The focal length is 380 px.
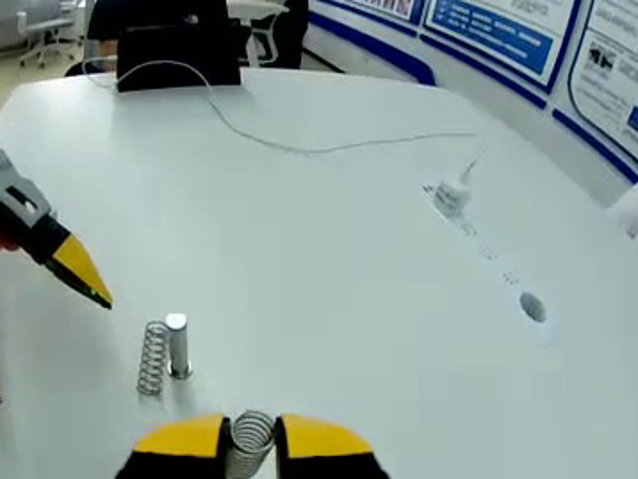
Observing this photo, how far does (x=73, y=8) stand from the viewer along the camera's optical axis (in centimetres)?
277.8

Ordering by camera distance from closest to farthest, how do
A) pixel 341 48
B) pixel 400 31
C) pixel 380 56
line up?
1. pixel 400 31
2. pixel 380 56
3. pixel 341 48

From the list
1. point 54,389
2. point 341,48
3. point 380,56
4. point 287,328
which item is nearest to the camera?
point 54,389

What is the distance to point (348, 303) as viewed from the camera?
0.311 metres

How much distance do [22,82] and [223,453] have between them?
11.730 ft

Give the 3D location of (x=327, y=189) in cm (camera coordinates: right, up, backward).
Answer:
(1.0, 5.8, -43.5)

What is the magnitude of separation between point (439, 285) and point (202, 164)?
29.3cm

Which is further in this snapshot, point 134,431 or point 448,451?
point 448,451

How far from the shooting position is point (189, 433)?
3.20 inches

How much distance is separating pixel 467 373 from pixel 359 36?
358.4 cm

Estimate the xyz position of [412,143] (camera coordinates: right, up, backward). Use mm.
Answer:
(164, 163, -618)

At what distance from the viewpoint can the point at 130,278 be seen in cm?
27.1

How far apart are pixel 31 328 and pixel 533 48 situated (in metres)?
2.485

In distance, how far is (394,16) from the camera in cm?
274.9

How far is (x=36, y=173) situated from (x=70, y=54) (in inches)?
151.94

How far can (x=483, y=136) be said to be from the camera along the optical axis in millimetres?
785

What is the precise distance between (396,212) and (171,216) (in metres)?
0.251

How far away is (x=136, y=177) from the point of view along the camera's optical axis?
371 millimetres

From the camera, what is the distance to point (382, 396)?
0.827 feet

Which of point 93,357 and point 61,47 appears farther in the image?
point 61,47

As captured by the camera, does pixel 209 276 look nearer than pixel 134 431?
No

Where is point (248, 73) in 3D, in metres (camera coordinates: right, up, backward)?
(-0.137, 0.346, -0.718)

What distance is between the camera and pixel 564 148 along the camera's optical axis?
178.0 centimetres
